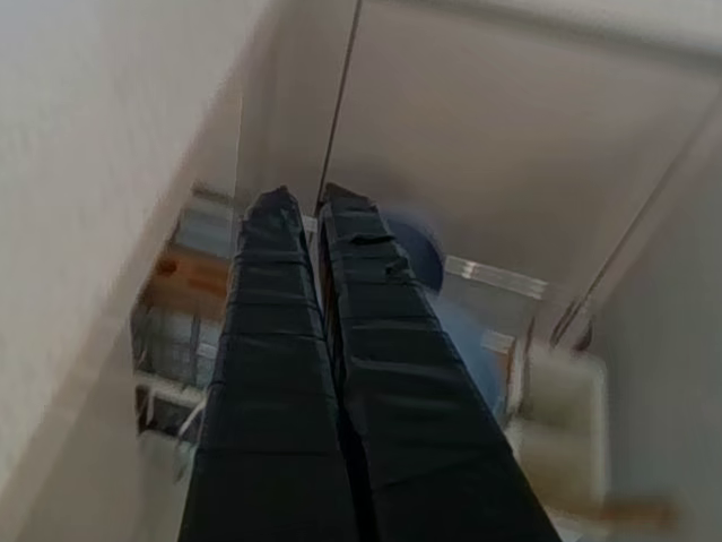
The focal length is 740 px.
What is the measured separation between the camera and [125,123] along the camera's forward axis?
12.15 inches

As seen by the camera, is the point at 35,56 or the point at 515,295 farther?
the point at 515,295

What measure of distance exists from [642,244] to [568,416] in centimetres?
20.7

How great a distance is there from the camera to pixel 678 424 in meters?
0.577

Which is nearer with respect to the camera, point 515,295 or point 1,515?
point 1,515

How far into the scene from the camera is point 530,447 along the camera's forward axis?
609 millimetres

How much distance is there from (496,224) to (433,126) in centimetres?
14.6

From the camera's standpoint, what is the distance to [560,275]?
0.851 m

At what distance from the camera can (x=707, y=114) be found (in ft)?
2.191

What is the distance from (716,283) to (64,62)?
0.486m

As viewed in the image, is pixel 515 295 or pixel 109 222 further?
pixel 515 295

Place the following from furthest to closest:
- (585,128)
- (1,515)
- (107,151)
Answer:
(585,128), (107,151), (1,515)

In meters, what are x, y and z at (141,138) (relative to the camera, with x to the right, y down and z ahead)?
(-0.094, -0.057, 0.304)

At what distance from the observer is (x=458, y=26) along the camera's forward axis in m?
0.634

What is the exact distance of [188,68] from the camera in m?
0.343

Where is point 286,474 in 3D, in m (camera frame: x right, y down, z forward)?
(-0.008, 0.021, 0.076)

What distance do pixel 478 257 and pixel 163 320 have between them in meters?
0.380

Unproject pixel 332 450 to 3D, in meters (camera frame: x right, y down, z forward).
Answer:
(-0.003, 0.019, 0.080)

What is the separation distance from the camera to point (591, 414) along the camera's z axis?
2.097 ft

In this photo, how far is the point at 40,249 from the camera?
0.254 m

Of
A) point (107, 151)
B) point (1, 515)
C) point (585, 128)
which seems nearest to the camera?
point (1, 515)

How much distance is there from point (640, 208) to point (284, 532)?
744 mm

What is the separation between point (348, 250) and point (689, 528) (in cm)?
48.7
